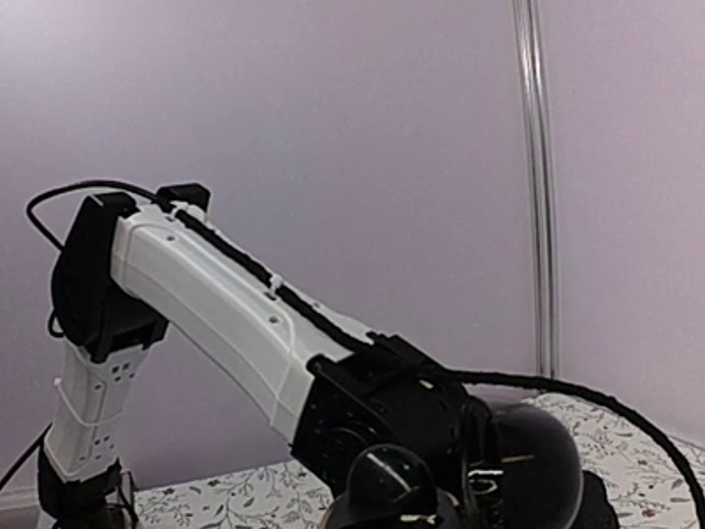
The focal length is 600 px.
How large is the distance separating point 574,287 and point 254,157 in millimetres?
561

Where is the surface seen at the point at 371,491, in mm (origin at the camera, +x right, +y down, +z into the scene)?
(3, 36, 90)

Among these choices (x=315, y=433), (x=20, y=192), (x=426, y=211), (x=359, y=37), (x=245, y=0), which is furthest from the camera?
(x=426, y=211)

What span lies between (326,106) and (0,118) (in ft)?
1.527

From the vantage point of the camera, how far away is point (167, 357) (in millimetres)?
810

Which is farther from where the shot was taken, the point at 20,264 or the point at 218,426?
the point at 218,426

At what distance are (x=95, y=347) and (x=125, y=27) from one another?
1.742ft

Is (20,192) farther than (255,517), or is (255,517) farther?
(20,192)

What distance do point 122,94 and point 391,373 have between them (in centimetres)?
64.4

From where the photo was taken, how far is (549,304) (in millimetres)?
1022

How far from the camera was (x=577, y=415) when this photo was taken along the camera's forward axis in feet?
2.838

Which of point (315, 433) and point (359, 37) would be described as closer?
point (315, 433)

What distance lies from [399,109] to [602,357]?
1.681ft

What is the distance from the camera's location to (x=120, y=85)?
75.4 centimetres

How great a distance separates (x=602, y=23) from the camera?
80.7 centimetres

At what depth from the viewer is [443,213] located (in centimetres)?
95.1

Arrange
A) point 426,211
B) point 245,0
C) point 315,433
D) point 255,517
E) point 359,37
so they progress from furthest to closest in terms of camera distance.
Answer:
point 426,211 > point 359,37 > point 245,0 > point 255,517 > point 315,433

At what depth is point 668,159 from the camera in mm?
733

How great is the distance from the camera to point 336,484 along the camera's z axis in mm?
268

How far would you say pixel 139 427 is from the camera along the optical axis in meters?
0.804

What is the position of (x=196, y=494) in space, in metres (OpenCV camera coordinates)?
(-0.209, 0.300, 0.732)

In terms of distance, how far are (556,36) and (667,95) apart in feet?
0.850

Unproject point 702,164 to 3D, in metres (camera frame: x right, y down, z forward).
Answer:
(0.452, -0.135, 0.680)
